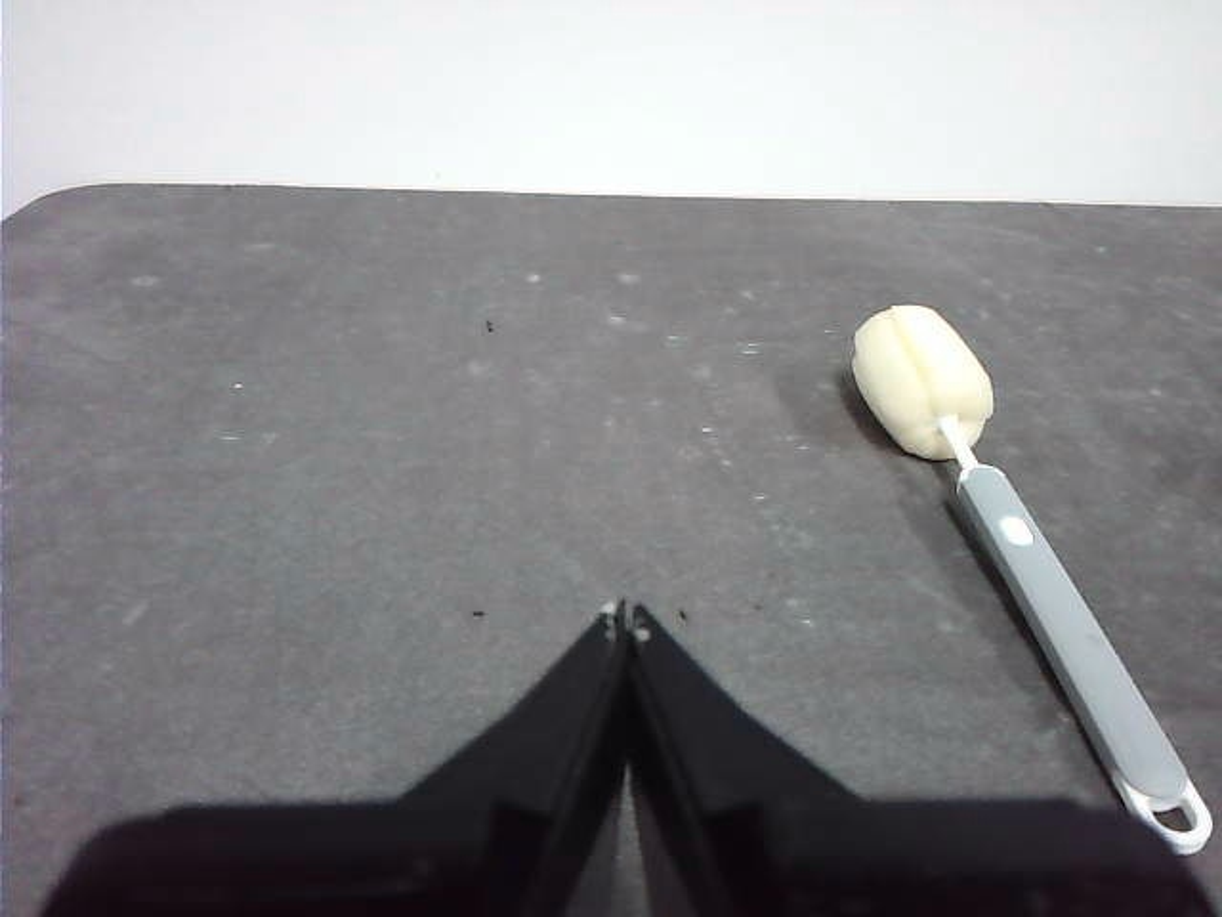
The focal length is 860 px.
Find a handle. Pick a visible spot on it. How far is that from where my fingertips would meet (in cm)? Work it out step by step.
Where the fingertips would meet: pixel (624, 634), depth ≈ 13.3 cm
Handle: pixel (1148, 772), depth ≈ 25.0 cm
Forward = object depth - fingertip depth = 25.0 - 13.3 = 11.7 cm
Right of the fingertips ≈ 15.1 cm
Down from the fingertips ≈ 6.3 cm
Total distance = √(forward² + right² + down²) = √(11.7² + 15.1² + 6.3²) = 20.1 cm
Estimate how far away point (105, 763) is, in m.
0.241
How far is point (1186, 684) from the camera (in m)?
0.285
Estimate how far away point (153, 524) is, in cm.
33.0
